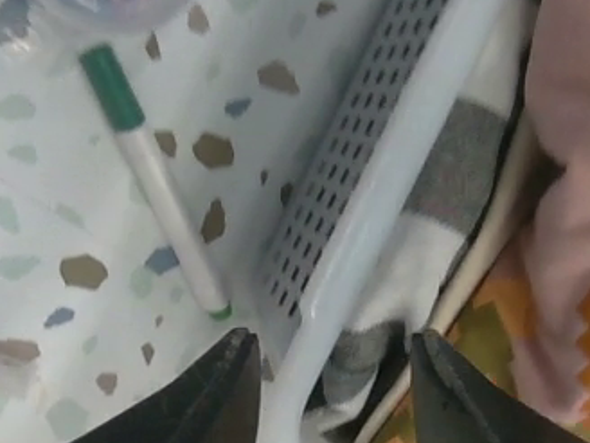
The estimated depth of pixel column 53, row 334 from the camera is 284 mm.
Going straight from pixel column 393, row 440 to pixel column 324, row 116 covers 150 mm.
Relative to the camera, pixel column 117, row 235 sits at a depth of 285 mm.
Straight-line distance, pixel column 218, row 222 to pixel column 117, row 235: 43 mm.
